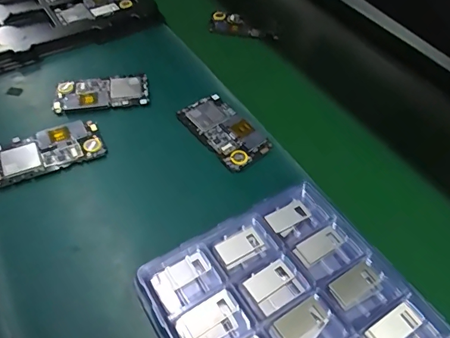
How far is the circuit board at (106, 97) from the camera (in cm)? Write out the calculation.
Endpoints: (53, 100), (149, 89)
True span: about 13.3 cm
Apparent span = sqrt((149 - 53)^2 + (100 - 89)^2) = 97 px
Focal length: about 410 px
Depth = focal length * true span / apparent span = 410 * 13.3 / 97 = 56.2 cm
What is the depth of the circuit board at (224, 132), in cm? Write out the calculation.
Endpoints: (196, 101), (254, 160)
True span: about 10.6 cm
Apparent span = sqrt((254 - 196)^2 + (160 - 101)^2) = 83 px
Depth = focal length * true span / apparent span = 410 * 10.6 / 83 = 52.4 cm
